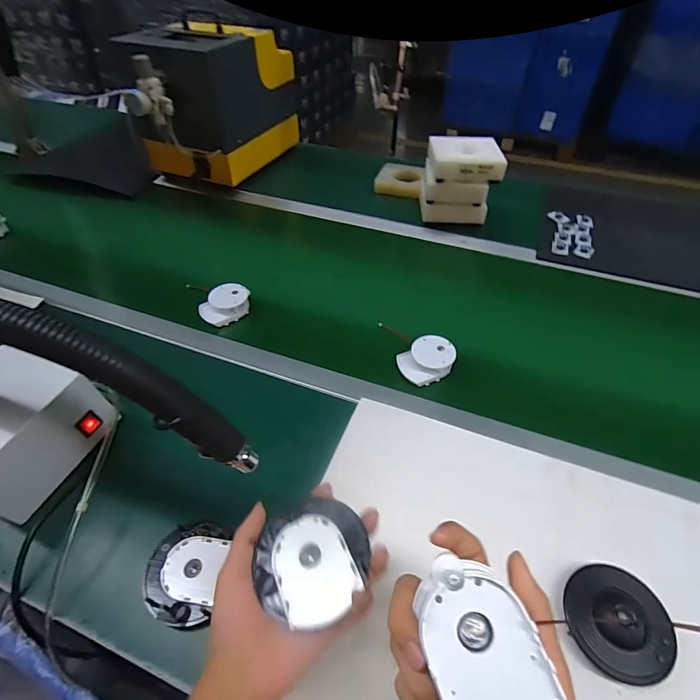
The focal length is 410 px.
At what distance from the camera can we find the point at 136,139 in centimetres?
97.6

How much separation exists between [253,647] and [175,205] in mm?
1088

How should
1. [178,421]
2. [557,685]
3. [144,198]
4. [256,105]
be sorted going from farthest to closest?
[144,198] > [256,105] > [178,421] > [557,685]

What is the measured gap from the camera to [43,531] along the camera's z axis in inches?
17.84

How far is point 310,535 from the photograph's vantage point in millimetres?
342

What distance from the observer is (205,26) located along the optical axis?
92.1 cm

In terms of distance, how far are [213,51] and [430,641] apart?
3.258ft

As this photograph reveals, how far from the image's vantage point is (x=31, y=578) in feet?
1.44

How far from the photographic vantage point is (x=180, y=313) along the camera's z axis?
123.5cm

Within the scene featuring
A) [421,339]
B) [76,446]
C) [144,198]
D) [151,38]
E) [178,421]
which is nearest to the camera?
[178,421]

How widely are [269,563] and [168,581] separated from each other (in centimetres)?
15.5

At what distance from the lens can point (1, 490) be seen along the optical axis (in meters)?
0.44

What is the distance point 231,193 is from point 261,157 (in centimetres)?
13.4

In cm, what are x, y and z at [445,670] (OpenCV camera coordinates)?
(5.0, 16.8, 21.2)

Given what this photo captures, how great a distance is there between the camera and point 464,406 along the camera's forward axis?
1.04 metres

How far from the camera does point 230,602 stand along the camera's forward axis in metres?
0.31

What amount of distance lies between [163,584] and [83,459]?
0.20 meters

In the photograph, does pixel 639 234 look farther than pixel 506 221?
Yes

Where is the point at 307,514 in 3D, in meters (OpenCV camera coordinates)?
(-0.037, 0.143, 0.355)

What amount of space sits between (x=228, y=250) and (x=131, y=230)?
283mm

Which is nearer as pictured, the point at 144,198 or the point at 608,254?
the point at 608,254

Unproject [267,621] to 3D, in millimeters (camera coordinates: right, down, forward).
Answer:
(-63, 208, 312)

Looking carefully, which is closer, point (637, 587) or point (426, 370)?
point (637, 587)
